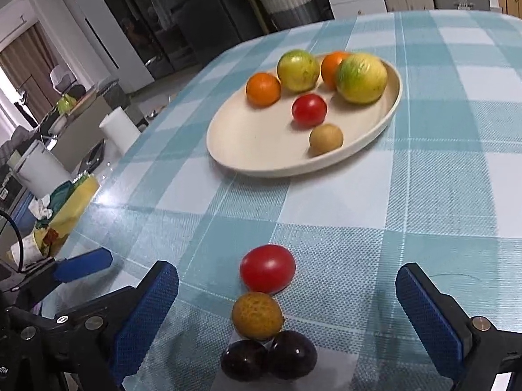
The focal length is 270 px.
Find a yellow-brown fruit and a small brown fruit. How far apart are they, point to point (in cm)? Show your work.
Yellow-brown fruit: at (257, 315), depth ≈ 13.4 cm
Small brown fruit: at (325, 139), depth ≈ 20.8 cm
Offset in the image plane ≈ 11.7 cm
Depth offset = 20.8 - 13.4 = 7.4 cm
Total distance = √(offset in the image plane² + depth offset²) = √(11.7² + 7.4²) = 13.8 cm
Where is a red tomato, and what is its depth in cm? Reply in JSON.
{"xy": [309, 110], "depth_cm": 24.1}
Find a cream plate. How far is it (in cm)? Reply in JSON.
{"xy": [256, 147], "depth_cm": 26.8}
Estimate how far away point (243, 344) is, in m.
0.131
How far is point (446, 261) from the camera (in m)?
0.135
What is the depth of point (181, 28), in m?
2.336
